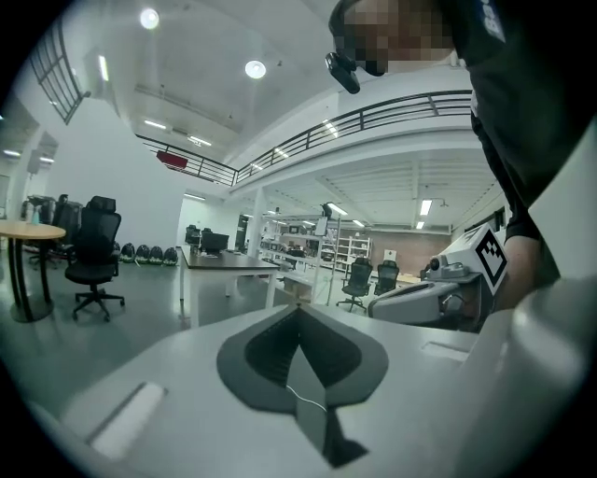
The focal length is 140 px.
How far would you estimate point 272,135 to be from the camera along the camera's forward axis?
13.937ft

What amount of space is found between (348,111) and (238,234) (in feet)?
18.446

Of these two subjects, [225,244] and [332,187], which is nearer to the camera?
[225,244]

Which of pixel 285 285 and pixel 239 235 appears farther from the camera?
pixel 239 235

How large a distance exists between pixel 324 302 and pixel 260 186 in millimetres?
3369

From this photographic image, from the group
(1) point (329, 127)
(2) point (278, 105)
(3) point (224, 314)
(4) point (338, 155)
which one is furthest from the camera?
(2) point (278, 105)

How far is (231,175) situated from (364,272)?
236.37 inches

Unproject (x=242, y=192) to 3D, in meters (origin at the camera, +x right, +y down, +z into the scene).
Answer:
(-1.945, -1.500, 4.649)

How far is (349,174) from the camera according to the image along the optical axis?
111.55 inches

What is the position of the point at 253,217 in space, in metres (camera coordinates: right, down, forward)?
(-1.184, -0.466, 3.661)

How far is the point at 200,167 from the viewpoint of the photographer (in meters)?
4.371

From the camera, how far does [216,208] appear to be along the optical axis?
5.479 metres

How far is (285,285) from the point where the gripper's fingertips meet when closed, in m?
3.089

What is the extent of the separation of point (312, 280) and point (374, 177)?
8.232 ft

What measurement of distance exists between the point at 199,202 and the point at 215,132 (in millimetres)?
2949

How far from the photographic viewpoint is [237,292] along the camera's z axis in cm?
230.3

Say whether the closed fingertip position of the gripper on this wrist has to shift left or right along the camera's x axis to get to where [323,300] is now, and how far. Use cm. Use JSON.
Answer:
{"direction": "right", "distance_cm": 55.4}

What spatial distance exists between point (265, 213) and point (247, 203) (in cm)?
238.5

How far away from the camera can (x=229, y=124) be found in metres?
4.382

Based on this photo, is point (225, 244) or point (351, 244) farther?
point (351, 244)

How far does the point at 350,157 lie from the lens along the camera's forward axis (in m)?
1.986

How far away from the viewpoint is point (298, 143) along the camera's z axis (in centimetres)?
321.0

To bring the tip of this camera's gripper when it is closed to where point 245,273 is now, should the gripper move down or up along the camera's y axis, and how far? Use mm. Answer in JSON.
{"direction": "down", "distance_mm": 276}

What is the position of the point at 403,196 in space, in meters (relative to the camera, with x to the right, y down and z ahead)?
(2.660, -0.974, 2.969)

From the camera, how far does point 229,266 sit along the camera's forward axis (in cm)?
105.4

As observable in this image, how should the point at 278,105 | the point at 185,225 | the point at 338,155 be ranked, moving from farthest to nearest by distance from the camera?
the point at 185,225 > the point at 278,105 > the point at 338,155

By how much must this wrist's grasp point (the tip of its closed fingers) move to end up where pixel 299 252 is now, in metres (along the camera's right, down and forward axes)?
(0.045, 0.304, 2.774)
